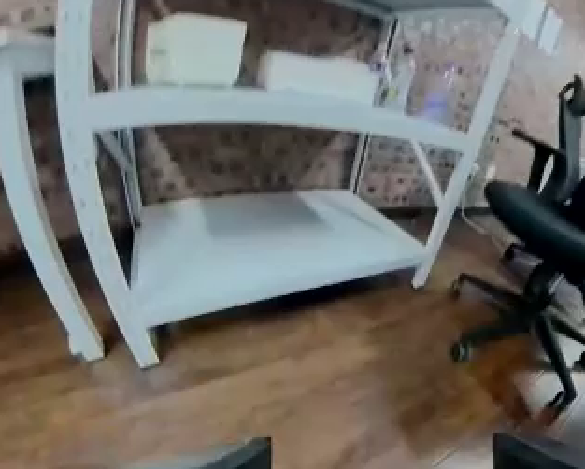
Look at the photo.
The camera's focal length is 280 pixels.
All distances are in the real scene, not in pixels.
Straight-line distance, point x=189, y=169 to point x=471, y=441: 123.6 cm.
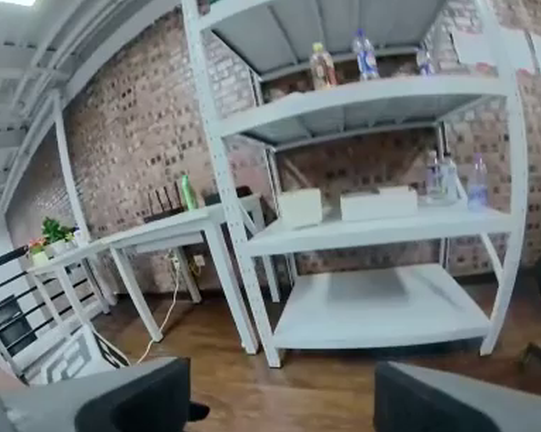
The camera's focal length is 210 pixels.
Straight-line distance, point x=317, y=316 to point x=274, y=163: 83.6 cm.
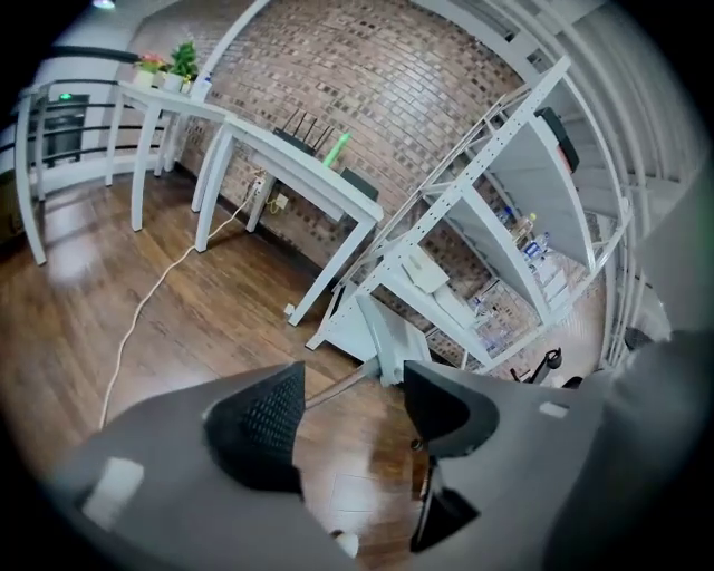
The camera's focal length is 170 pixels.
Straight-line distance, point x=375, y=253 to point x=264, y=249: 82.6 cm.
